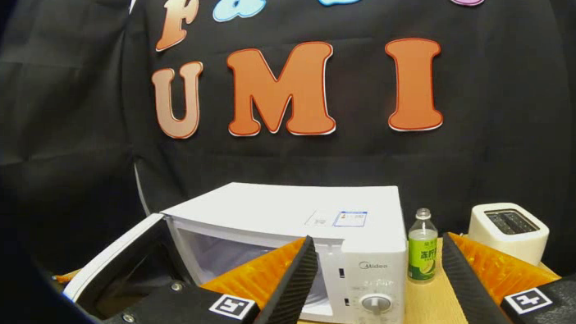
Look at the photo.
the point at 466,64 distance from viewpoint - 576 millimetres
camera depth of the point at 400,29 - 628 millimetres
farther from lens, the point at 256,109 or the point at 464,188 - the point at 256,109
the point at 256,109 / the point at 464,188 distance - 721 millimetres
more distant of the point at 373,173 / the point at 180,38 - the point at 180,38
